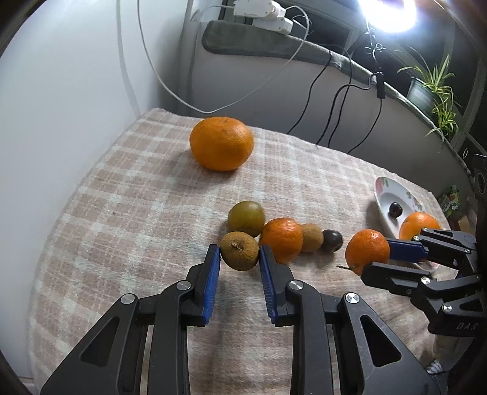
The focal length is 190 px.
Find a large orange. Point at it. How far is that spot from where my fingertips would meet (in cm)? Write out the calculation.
Where the fingertips would meet: at (239, 250), depth: about 13.1 cm
Large orange: at (222, 142), depth: about 18.5 cm
Forward = object depth - fingertip depth = 18.5 - 13.1 = 5.4 cm
Right of the fingertips: about -1.8 cm
Down from the fingertips: about -9.6 cm
Distance = sqrt(forward^2 + right^2 + down^2) = sqrt(5.4^2 + (-1.8)^2 + (-9.6)^2) = 11.2 cm
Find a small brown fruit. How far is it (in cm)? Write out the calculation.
Location: (239, 250)
Edges: (235, 231), (244, 271)
Size in pixels = sqrt((244 - 235)^2 + (271 - 231)^2) = 41 px
Real size: about 2.6 cm
Depth = focal length * real size / size in pixels = 190 * 2.6 / 41 = 12.0 cm
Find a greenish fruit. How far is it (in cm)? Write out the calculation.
Location: (246, 214)
Edges: (228, 213), (264, 222)
Size in pixels = sqrt((264 - 228)^2 + (222 - 213)^2) = 37 px
Real size: about 3.1 cm
Depth = focal length * real size / size in pixels = 190 * 3.1 / 37 = 15.9 cm
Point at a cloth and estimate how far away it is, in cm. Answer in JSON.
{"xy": [137, 212], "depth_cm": 15.7}
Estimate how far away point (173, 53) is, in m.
0.292
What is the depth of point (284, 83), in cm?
36.1
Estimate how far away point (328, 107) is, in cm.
38.9
